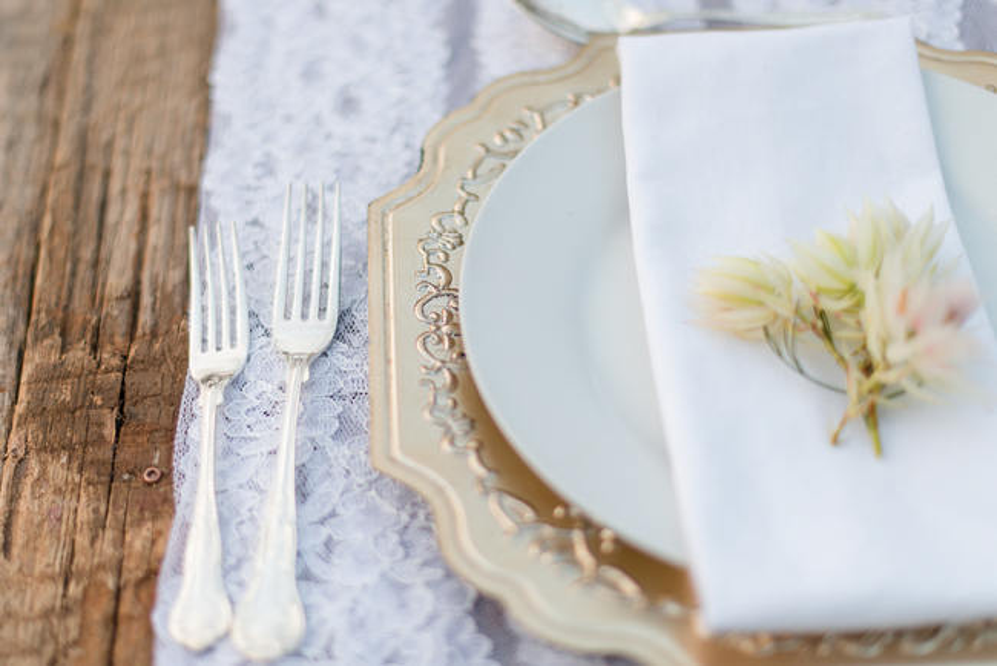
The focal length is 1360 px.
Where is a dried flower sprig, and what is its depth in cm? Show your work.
Location: (856, 309)
Endpoints: (697, 284), (973, 339)
Apparent size = √((973 - 697)² + (339 - 284)²) = 281 px
True size ≈ 9.8 cm
Depth = focal length × true size / apparent size = 1360 × 9.8 / 281 = 47.4 cm
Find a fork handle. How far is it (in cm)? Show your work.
Location: (275, 550)
Endpoints: (263, 657), (299, 356)
Apparent size = √((299 - 263)² + (657 - 356)²) = 303 px
True size ≈ 10.6 cm
Depth = focal length × true size / apparent size = 1360 × 10.6 / 303 = 47.6 cm
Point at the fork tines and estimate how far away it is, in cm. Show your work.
Location: (217, 296)
Endpoints: (215, 224), (218, 352)
Apparent size = √((218 - 215)² + (352 - 224)²) = 128 px
True size ≈ 5.2 cm
Depth = focal length × true size / apparent size = 1360 × 5.2 / 128 = 55.2 cm
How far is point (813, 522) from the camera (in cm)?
44.2
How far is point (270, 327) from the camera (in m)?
0.560
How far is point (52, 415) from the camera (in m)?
0.547
